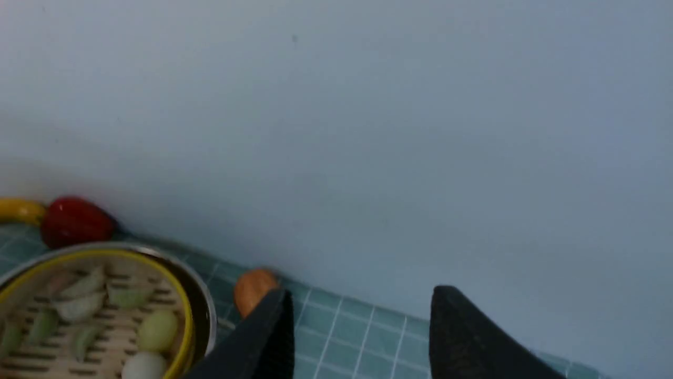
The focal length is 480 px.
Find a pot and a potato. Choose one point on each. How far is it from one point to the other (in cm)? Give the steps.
Pot: at (204, 308), depth ≈ 58.3 cm
Potato: at (252, 286), depth ≈ 63.0 cm
Offset in the image plane ≈ 5.2 cm
Depth offset = 63.0 - 58.3 = 4.7 cm
Straight-line distance = √(offset in the image plane² + depth offset²) = √(5.2² + 4.7²) = 7.0 cm
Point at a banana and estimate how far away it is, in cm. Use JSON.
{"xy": [16, 210], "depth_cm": 69.7}
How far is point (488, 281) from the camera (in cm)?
59.4
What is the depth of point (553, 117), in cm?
39.9
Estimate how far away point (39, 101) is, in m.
0.559
